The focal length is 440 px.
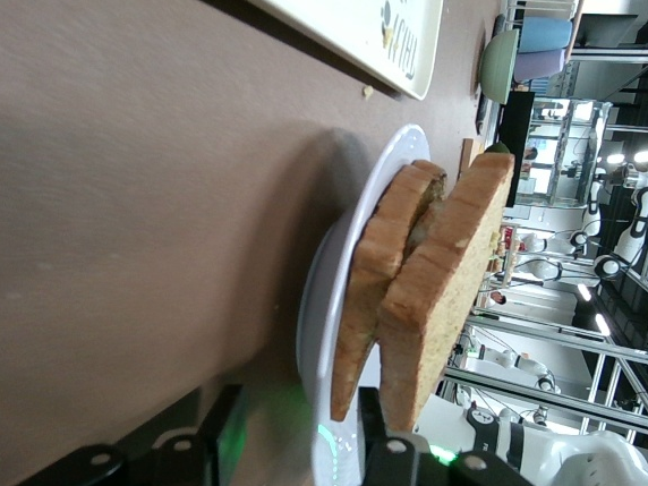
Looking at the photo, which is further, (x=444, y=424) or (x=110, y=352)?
(x=444, y=424)

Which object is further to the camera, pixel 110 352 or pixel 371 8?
pixel 371 8

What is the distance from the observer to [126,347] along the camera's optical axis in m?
0.118

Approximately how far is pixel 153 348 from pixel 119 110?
0.218 feet

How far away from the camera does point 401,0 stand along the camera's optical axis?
0.291 m

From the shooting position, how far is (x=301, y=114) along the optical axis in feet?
0.630

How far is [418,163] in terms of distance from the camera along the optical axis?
0.243 metres

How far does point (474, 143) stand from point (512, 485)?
2.683 feet

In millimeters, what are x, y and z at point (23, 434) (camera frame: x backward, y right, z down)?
(-94, -65, 42)

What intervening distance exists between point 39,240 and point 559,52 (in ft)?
4.001

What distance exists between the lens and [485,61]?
32.29 inches

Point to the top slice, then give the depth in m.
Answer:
(452,281), 0.179 m

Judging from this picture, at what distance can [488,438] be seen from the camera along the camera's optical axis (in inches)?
28.45

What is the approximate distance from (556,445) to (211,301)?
0.776 meters

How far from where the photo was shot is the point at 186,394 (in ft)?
0.478

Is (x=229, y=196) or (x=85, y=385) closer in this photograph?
(x=85, y=385)

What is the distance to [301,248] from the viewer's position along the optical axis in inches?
8.40

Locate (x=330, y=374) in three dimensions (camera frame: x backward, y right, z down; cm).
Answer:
(-18.8, 0.3, 5.7)
